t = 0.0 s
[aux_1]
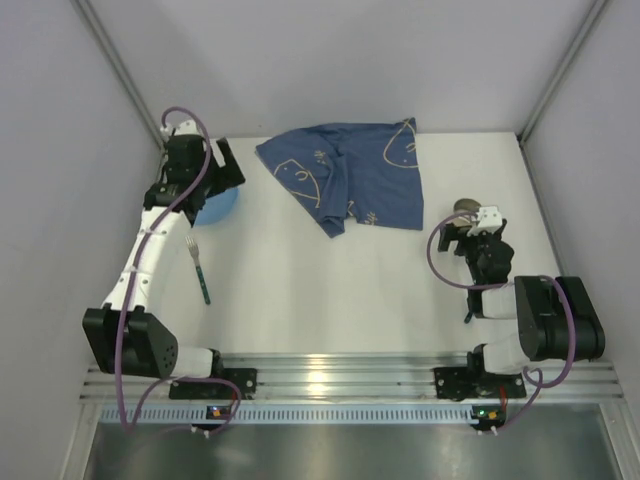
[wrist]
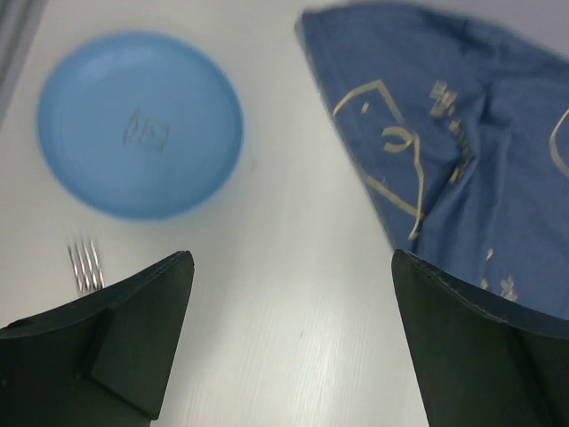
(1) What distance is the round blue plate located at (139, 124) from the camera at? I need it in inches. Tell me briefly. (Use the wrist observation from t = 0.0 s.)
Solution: Depth: 14.3 inches.
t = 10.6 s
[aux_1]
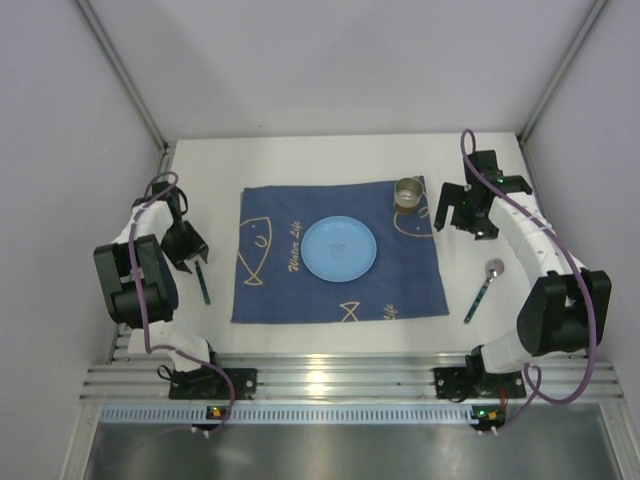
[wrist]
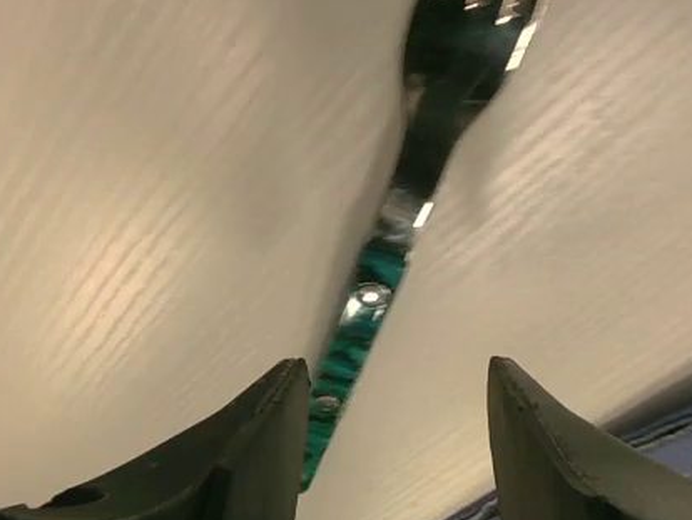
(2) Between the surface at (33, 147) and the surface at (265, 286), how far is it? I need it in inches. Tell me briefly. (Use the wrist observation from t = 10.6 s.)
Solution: 2.5 inches or so.
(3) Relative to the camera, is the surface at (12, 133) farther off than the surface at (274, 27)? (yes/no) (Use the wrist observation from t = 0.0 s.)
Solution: No
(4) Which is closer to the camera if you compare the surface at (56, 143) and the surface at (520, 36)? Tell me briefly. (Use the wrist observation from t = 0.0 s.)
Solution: Going with the surface at (56, 143).
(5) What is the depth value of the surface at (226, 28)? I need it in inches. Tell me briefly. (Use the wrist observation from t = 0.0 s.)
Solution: 15.5 inches from the camera.
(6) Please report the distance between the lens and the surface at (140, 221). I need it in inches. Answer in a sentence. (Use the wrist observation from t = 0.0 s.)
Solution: The surface at (140, 221) sits about 14.0 inches away.
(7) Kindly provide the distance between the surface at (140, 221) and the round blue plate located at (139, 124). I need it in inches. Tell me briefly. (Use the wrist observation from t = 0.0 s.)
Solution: Roughly 4.0 inches.
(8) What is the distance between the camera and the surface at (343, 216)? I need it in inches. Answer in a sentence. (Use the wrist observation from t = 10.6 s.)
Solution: I'd estimate 6.3 inches.
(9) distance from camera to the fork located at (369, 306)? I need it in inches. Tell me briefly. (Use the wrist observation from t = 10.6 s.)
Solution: 6.4 inches, roughly.
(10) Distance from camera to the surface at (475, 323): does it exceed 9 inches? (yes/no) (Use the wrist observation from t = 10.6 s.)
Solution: No
